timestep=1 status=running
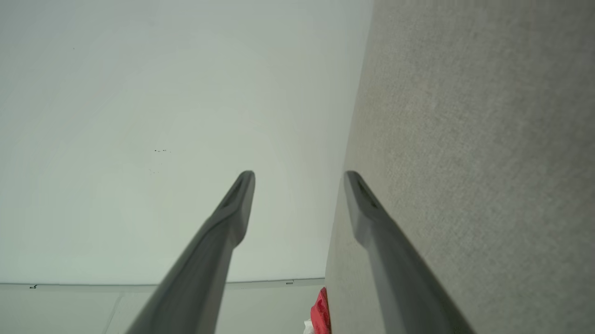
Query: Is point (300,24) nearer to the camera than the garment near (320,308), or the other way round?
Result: point (300,24)
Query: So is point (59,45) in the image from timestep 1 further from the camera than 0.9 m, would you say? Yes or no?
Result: no
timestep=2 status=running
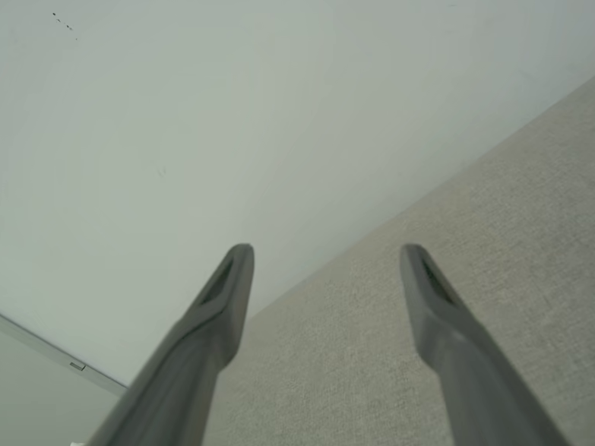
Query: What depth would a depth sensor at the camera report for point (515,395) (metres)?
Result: 0.059
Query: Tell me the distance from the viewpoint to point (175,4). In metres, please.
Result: 0.564
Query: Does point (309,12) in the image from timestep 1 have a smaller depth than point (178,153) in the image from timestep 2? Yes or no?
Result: yes
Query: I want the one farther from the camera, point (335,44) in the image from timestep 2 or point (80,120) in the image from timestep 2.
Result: point (80,120) in the image from timestep 2
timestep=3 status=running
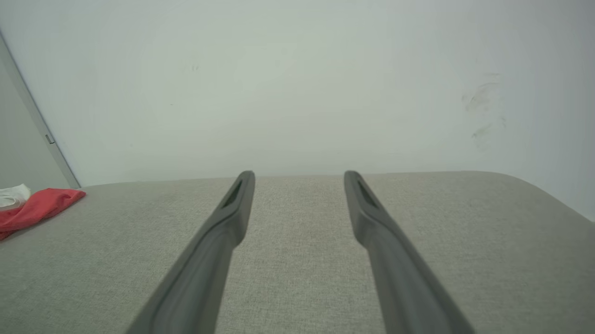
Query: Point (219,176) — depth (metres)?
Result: 0.769
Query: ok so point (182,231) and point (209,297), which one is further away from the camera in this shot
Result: point (182,231)
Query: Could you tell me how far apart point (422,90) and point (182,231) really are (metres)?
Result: 0.620
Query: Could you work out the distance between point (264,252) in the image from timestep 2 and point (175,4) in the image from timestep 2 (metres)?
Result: 0.444
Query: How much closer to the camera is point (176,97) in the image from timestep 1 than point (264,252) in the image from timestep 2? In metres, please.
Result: 0.149
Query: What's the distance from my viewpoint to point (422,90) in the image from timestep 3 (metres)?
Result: 0.571
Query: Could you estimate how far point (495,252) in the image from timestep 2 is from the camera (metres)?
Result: 0.276
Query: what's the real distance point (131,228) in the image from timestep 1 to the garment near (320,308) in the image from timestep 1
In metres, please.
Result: 0.774
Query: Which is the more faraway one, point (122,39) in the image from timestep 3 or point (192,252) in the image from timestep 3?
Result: point (122,39) in the image from timestep 3
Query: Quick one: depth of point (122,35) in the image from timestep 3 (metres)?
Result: 0.631
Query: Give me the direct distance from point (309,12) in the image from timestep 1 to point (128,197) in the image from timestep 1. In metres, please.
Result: 0.819
